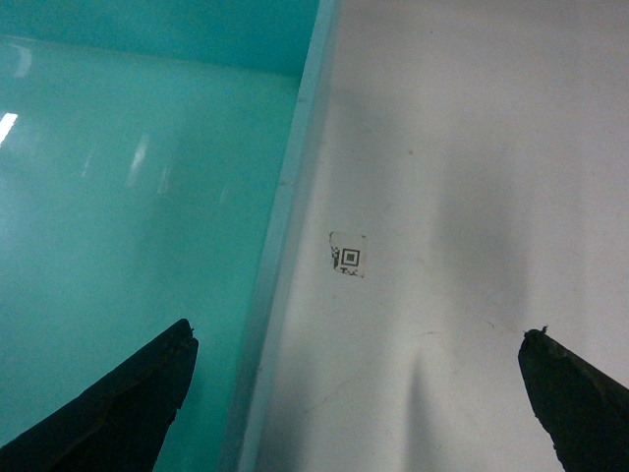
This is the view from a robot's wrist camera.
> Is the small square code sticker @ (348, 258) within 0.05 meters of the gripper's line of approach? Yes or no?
yes
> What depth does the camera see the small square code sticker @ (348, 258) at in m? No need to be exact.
roughly 0.18 meters
